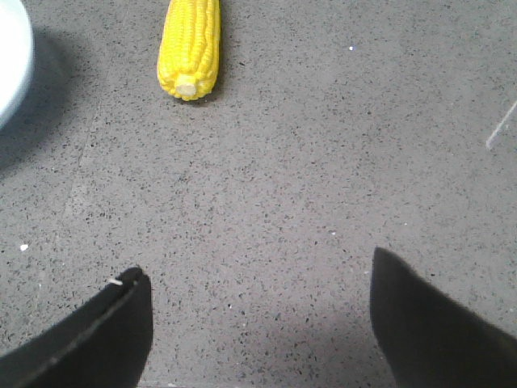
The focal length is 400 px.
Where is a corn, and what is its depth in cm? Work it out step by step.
Location: (189, 48)
Edges: (160, 47), (218, 51)
Size in pixels = √((218 − 160)² + (51 − 47)²) = 58 px
Physical size ≈ 4.8 cm
Depth = focal length × physical size ÷ size in pixels = 400 × 4.8 ÷ 58 = 33.1 cm
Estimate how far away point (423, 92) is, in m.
0.356
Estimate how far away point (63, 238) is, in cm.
28.5
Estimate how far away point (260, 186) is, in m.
0.307
